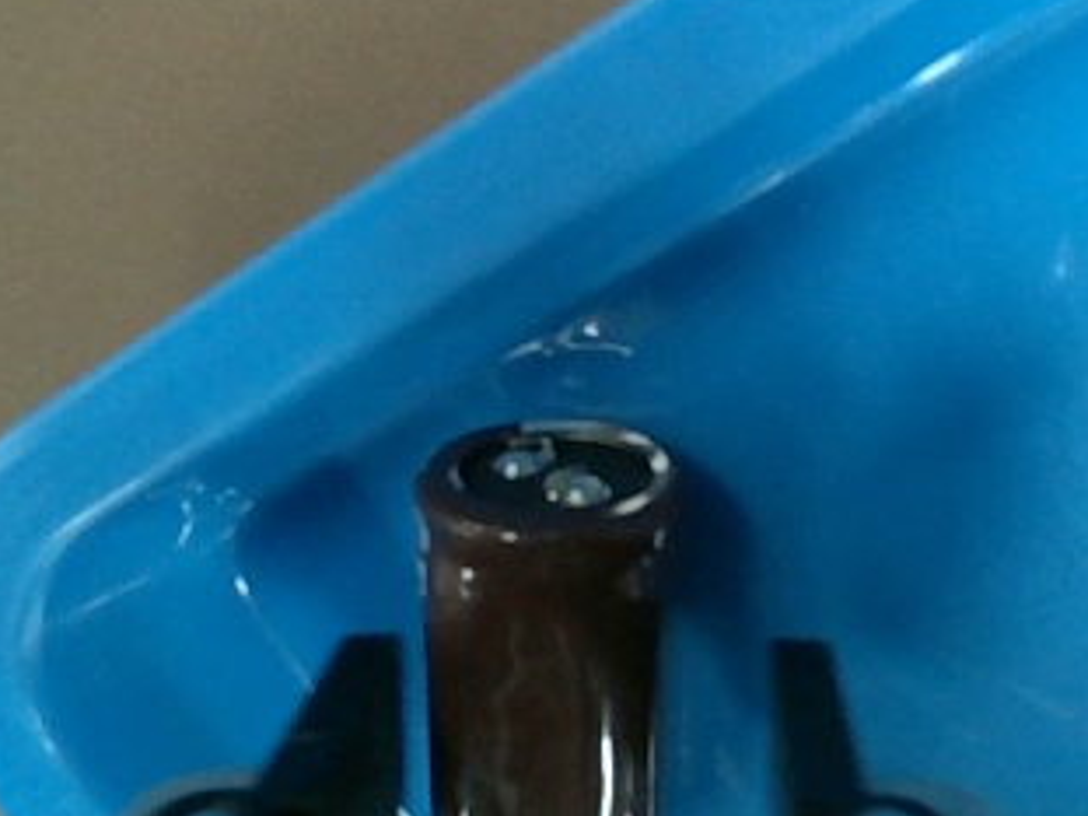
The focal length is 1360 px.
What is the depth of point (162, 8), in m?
0.16
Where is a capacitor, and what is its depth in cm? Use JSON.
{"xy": [544, 705], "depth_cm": 14.1}
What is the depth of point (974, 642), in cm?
15.9
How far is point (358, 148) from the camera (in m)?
0.16
